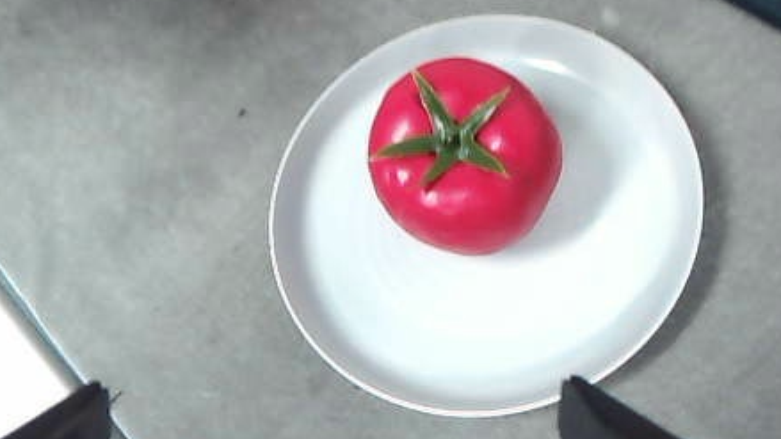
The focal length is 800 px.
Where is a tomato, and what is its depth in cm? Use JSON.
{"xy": [465, 144], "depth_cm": 30.4}
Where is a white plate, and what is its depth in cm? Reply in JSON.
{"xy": [440, 331], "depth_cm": 34.4}
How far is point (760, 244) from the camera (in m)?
0.318
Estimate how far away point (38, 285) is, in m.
0.429
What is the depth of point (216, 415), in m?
0.369
